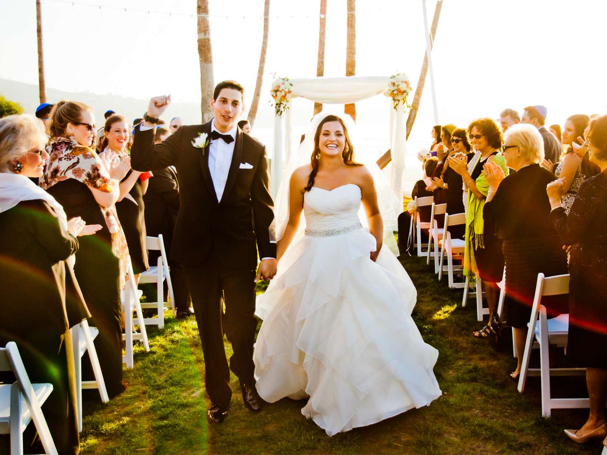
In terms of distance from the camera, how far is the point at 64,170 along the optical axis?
4.40m

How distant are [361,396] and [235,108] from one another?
2.14 metres

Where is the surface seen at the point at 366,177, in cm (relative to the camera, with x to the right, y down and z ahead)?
(47, -37, 447)

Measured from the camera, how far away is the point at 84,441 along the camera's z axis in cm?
415

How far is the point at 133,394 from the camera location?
194 inches

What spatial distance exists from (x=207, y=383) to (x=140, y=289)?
427 centimetres

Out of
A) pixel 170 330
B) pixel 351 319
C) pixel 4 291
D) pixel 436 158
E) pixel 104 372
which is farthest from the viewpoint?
pixel 436 158

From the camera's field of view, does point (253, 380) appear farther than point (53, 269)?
Yes

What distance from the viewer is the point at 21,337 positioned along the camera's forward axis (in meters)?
3.50

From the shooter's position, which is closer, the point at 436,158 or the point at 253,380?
the point at 253,380

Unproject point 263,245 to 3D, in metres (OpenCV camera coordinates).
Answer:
(-0.28, 0.13, 4.27)

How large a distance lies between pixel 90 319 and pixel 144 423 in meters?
0.94

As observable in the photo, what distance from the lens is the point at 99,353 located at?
192 inches

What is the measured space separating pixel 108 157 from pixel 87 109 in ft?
2.63

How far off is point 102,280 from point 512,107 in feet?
19.9

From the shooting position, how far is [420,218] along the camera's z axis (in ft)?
32.4

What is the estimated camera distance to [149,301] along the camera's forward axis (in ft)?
25.9

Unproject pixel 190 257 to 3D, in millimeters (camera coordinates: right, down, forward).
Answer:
(-765, 199, 4143)

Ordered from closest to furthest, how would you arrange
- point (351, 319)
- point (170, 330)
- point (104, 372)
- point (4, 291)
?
point (4, 291), point (351, 319), point (104, 372), point (170, 330)

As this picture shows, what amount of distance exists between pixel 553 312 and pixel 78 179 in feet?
11.9

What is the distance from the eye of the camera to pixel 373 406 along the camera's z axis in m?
3.99

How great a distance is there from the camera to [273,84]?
33.1ft

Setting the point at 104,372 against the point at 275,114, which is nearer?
the point at 104,372
